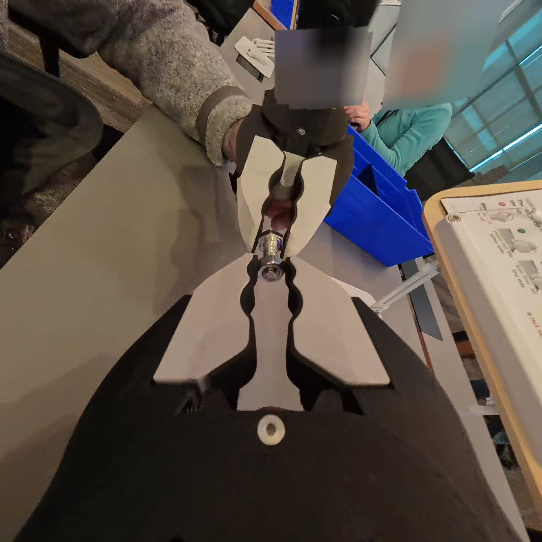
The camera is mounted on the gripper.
[request] Which object lies further away from the lens, pixel (489, 87) or pixel (85, 312)?
[reply] pixel (489, 87)
[request] How far back from the lens is pixel (533, 348) in centimeters? A rough figure will do. Just the number.
[reply] 17
[request] From where this photo was taken, how far away is pixel (358, 12) in centimeters? A rough figure will do. Just the number.
[reply] 13
[request] Is the gap between the camera and pixel (3, 484) smaller than 22 cm?
[reply] yes
[request] Pixel (431, 365) or pixel (267, 329): which one is nearer the camera?
[reply] pixel (267, 329)
[request] Measure pixel (85, 312) to pixel (267, 329), straight line. Answer in centimeters. A rough figure will do. Just the number.
[reply] 17
